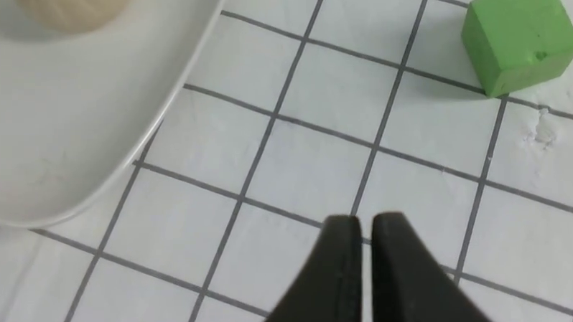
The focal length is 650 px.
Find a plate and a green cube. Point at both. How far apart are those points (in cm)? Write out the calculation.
Plate: pixel (14, 110), depth ≈ 28.9 cm
Green cube: pixel (521, 42), depth ≈ 26.3 cm
Difference in the image plane ≈ 21.9 cm
Depth difference = 28.9 − 26.3 = 2.6 cm
Straight-line distance = √(difference in the image plane² + depth difference²) = √(21.9² + 2.6²) = 22.1 cm
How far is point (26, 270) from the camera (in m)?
0.274
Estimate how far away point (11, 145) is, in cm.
28.3
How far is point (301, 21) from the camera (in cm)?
31.3
